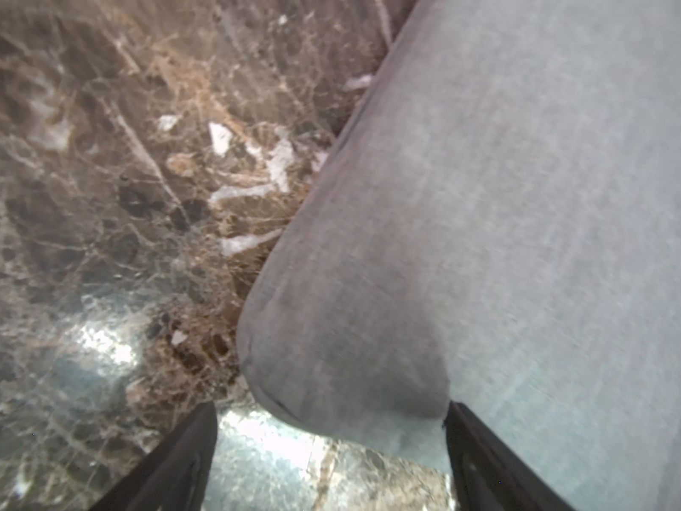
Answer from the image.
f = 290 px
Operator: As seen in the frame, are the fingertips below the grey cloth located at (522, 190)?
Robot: yes
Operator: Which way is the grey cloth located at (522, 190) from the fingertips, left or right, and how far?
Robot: right: 2.8 inches
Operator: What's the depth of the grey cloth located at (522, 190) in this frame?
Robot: 4.1 inches
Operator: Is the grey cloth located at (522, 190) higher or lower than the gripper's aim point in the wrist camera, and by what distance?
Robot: up: 2.4 inches
